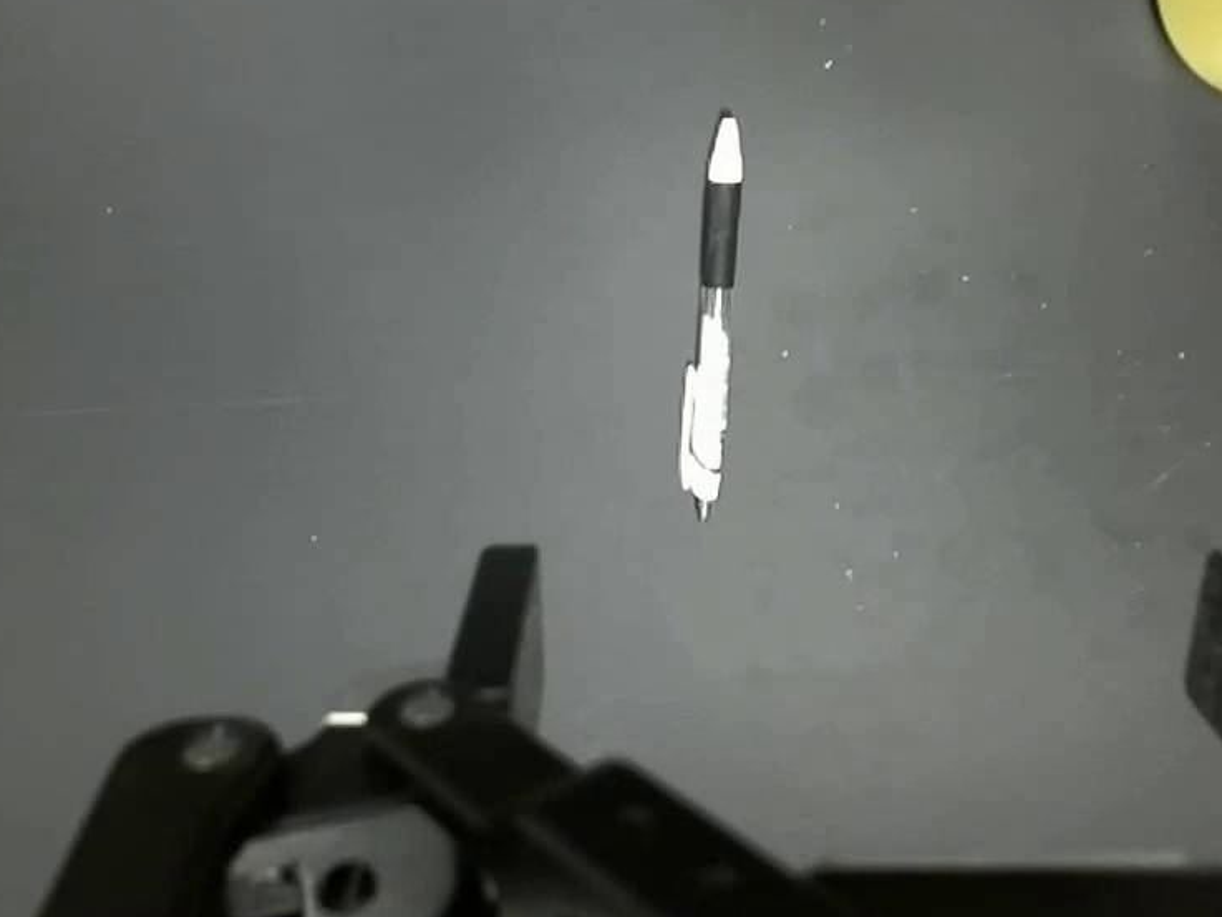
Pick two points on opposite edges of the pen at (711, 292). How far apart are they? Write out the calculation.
Real size ≈ 14.1 cm
Edge pixels: (698, 512), (723, 110)
Apparent size = √((723 − 698)² + (512 − 110)²) = 403 px
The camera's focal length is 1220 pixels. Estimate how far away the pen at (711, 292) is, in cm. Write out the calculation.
Distance from the camera = focal length × real size ÷ apparent size = 1220 × 14.1 ÷ 403 = 42.7 cm
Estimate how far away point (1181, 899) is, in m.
0.092
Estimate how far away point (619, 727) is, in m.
0.475
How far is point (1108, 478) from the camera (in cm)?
43.8
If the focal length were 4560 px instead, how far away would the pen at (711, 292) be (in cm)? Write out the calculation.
Distance from the camera = focal length × real size ÷ apparent size = 4560 × 14.1 ÷ 403 = 159.5 cm
